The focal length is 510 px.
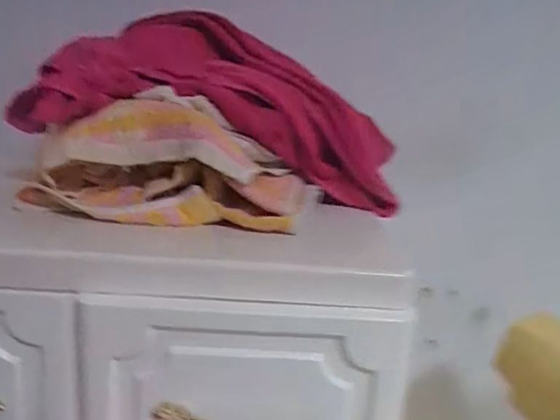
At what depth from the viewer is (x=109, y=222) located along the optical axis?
43.7 cm

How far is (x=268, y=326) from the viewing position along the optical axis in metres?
0.359

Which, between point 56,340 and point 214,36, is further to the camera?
point 214,36

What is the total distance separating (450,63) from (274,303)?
0.272 m

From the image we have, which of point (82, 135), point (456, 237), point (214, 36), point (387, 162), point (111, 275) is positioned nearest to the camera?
point (111, 275)

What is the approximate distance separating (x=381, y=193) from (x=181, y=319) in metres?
0.246

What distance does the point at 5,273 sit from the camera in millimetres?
360

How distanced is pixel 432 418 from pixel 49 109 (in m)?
0.743

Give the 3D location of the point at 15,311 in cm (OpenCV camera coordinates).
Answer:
(-19.1, 7.4, 36.7)

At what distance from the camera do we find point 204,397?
380 millimetres

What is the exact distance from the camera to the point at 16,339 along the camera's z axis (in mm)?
377

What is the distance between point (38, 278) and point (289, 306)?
0.179m

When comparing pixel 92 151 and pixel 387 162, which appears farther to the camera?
pixel 387 162

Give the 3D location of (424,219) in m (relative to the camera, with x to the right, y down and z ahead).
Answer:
(0.205, 0.014, 0.718)

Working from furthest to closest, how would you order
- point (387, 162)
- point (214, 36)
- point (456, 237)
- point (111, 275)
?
point (456, 237), point (387, 162), point (214, 36), point (111, 275)

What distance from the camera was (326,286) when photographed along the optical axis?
1.200 feet

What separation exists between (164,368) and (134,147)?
7.68 inches

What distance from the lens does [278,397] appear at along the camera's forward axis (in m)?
0.379

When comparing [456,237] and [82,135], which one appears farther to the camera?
[456,237]

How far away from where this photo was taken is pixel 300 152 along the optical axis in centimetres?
51.1

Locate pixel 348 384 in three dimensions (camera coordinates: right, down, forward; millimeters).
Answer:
(50, 128, 371)

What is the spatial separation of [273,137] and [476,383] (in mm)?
557

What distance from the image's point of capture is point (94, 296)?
35.9cm
